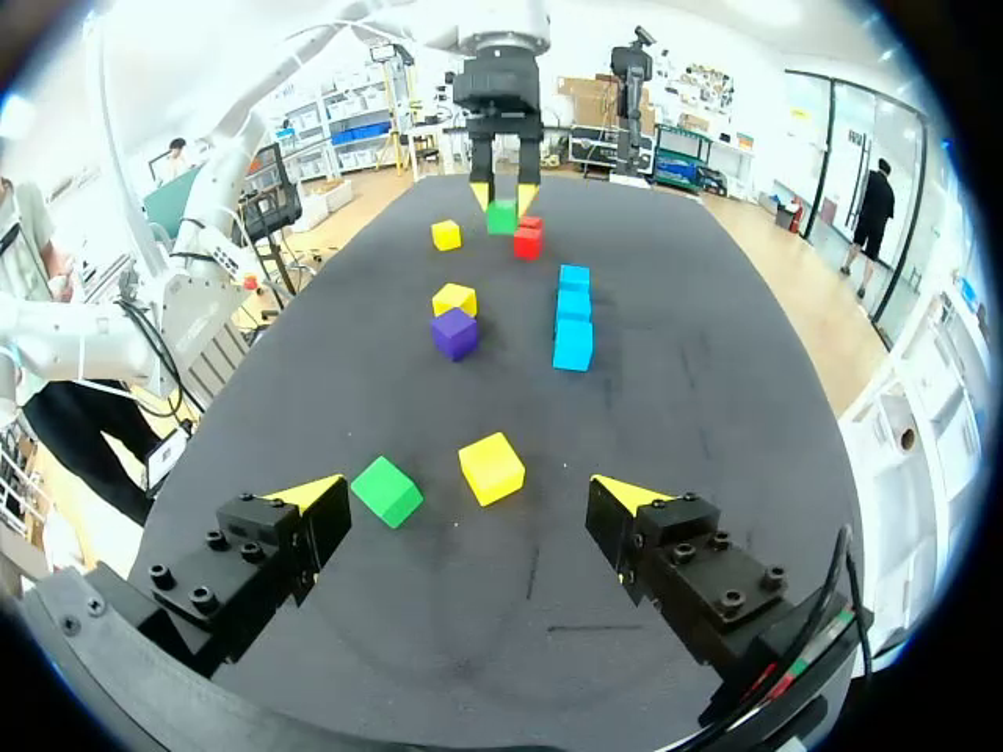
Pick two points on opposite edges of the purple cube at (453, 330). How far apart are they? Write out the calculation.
Actual size ≈ 4.1 cm
Edges: (439, 316), (472, 349)
Size in pixels = sqrt((472 - 439)^2 + (349 - 316)^2) = 47 px
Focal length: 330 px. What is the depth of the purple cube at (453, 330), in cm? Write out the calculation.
Depth = focal length * actual size / size in pixels = 330 * 4.1 / 47 = 28.8 cm
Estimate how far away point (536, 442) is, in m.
0.231
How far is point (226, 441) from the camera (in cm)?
23.9
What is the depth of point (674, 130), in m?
2.750
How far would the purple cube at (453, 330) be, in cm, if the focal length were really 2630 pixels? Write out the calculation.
Depth = focal length * actual size / size in pixels = 2630 * 4.1 / 47 = 229.4 cm
